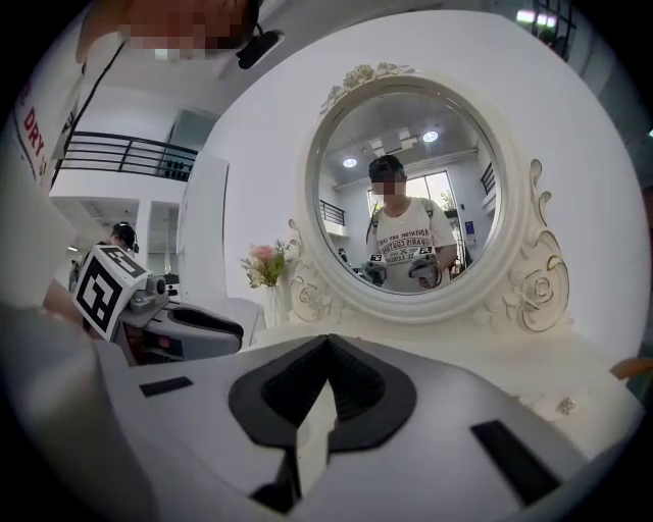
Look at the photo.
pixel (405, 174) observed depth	316 mm
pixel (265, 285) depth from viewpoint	505 mm
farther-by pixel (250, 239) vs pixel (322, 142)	257 mm
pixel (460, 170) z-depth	241 mm
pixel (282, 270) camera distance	487 mm
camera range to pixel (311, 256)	413 mm
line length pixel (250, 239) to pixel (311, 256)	424 mm
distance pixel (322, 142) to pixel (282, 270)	435 mm
